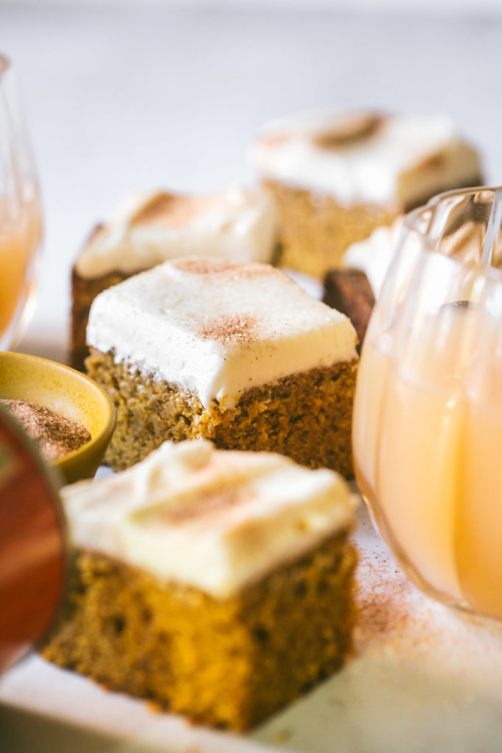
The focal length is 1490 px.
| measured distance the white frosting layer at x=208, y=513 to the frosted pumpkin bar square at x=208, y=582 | 0.019 m. |
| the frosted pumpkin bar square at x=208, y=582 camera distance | 0.333 m. |
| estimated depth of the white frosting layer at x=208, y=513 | 0.345 m. |
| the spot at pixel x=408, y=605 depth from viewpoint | 0.406 m. |
